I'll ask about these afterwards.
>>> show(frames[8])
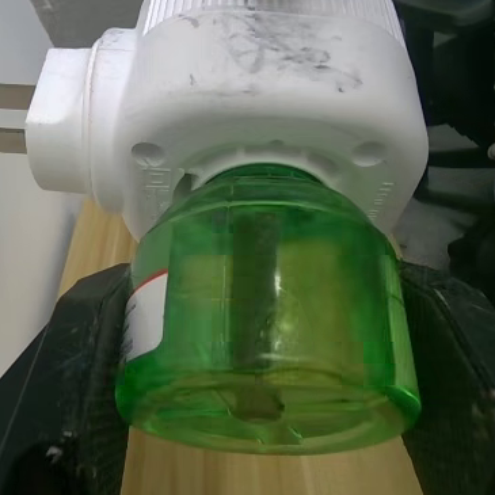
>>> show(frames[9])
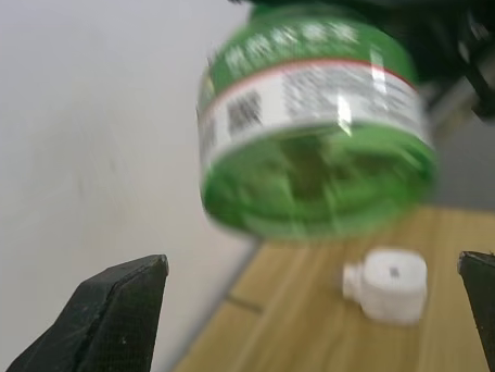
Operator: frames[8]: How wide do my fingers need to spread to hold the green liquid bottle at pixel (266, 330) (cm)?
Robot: 3.7 centimeters
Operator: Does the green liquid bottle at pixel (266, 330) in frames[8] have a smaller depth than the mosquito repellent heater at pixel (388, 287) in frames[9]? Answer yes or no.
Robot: Yes
